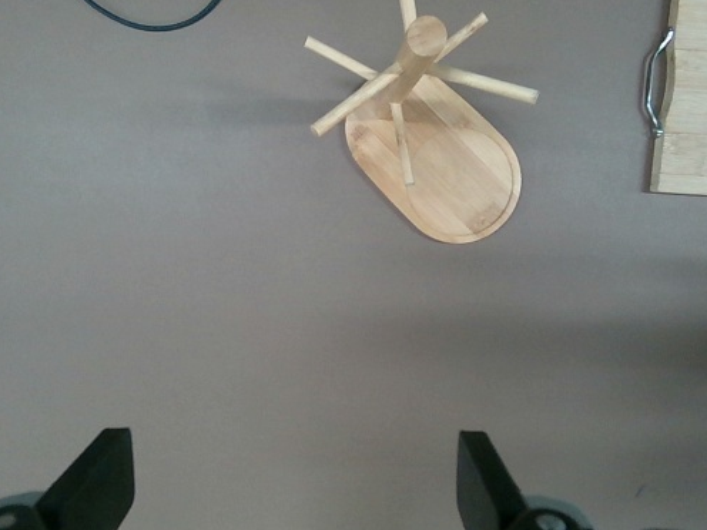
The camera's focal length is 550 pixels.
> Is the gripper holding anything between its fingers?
No, there is nothing between the gripper's fingers.
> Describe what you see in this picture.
A wooden stand with pegs sits on a plain grey surface, with part of a wooden item with a metal handle at the right, a dark cable at the top and two black gripper fingers at the bottom.
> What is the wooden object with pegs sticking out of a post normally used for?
Hanging mugs or cups
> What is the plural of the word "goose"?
Geese
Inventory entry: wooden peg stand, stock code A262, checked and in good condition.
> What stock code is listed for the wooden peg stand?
The stock code listed is A262.
> What distance is the rack seen at column 439, row 157 from the camera at? (in mm) Use a full sentence.
The distance from the camera to the rack seen at column 439, row 157 comes out to 618 millimeters.
